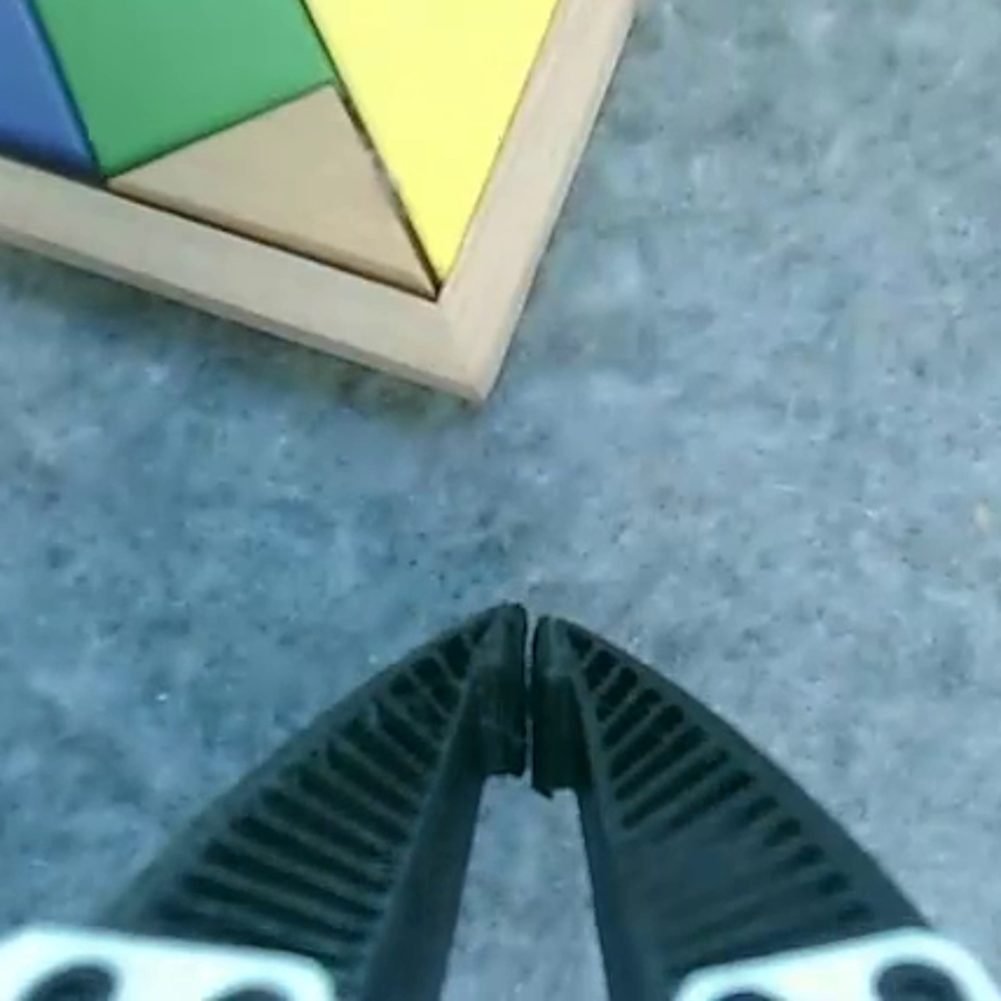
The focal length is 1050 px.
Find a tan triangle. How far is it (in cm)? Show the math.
Position in the image: (291, 181)
Endpoints: (271, 241), (322, 90)
Span in the image = √((322 − 271)² + (241 − 90)²) = 159 px
True span ≈ 2.3 cm
Depth = focal length × true span / span in the image = 1050 × 2.3 / 159 = 15.2 cm
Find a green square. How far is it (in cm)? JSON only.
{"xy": [178, 29], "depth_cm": 15.3}
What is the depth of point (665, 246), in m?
0.157
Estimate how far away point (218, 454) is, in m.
0.149
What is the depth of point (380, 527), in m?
0.147
